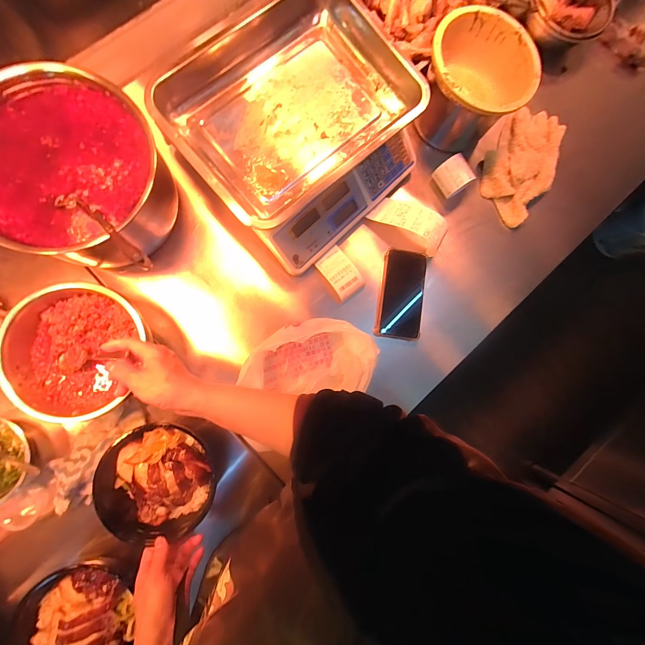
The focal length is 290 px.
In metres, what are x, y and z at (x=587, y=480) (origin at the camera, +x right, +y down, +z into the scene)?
(1.116, 0.669, 1.228)

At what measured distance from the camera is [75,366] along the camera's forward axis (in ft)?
1.459

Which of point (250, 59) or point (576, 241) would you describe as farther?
point (576, 241)

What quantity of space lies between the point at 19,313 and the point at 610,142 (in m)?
1.189

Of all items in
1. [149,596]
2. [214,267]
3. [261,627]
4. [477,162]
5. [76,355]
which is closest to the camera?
[261,627]

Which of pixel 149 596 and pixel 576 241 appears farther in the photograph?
pixel 576 241

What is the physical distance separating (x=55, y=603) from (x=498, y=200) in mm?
1016

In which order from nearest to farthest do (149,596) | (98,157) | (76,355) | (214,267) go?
(149,596)
(98,157)
(76,355)
(214,267)

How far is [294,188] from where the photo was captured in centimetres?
45.9

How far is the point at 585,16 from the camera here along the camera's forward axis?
599 millimetres

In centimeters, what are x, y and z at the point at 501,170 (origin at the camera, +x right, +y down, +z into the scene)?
(35.6, -30.1, 58.3)

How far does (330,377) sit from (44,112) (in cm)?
57.5

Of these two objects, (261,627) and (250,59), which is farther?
(250,59)

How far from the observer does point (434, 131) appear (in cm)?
59.1

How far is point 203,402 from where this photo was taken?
1.085ft

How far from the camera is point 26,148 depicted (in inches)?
15.87

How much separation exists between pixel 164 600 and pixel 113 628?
14.7 centimetres

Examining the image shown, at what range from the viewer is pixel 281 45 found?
473mm

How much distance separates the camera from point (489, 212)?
60.5 cm

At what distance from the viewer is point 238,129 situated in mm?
459

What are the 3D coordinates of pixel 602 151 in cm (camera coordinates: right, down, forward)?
(62.6, -38.3, 65.7)

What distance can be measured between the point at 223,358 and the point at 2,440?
1.158ft

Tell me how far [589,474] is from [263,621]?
163.1 centimetres
